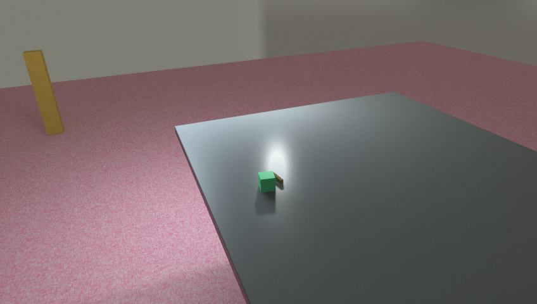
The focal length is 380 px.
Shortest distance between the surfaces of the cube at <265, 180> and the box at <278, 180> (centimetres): 1.6 cm
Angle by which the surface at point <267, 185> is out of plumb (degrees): 0°
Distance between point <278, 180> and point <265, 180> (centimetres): 6.8 cm
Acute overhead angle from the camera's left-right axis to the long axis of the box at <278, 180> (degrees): 60°
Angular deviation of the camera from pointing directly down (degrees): 64°
